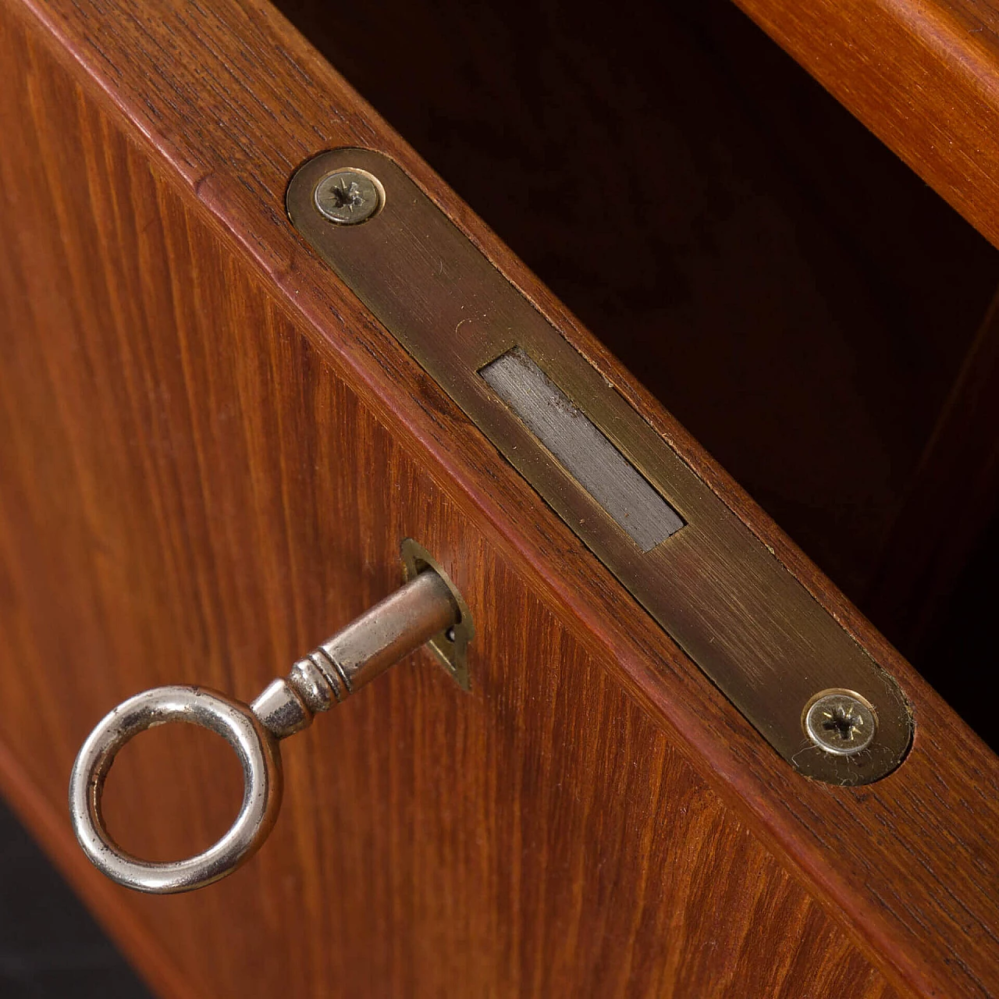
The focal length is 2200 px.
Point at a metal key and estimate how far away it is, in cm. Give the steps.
Location: (261, 727)
Edges: (87, 853), (453, 587)
Apparent size = sqrt((453 - 87)^2 + (853 - 587)^2) = 452 px
Real size ≈ 4.1 cm
Depth = focal length * real size / apparent size = 2200 * 4.1 / 452 = 20.0 cm
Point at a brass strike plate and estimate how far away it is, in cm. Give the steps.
Location: (606, 474)
Edges: (312, 164), (891, 768)
Apparent size = sqrt((891 - 312)^2 + (768 - 164)^2) = 837 px
Real size ≈ 7.3 cm
Depth = focal length * real size / apparent size = 2200 * 7.3 / 837 = 19.2 cm
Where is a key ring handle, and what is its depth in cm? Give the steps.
Location: (161, 713)
Edges: (83, 847), (267, 730)
Apparent size = sqrt((267 - 83)^2 + (847 - 730)^2) = 218 px
Real size ≈ 1.9 cm
Depth = focal length * real size / apparent size = 2200 * 1.9 / 218 = 19.2 cm
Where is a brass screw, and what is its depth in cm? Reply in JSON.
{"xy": [839, 723], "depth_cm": 18.4}
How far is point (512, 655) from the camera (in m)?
0.200
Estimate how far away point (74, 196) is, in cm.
22.0
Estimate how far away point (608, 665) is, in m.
0.186
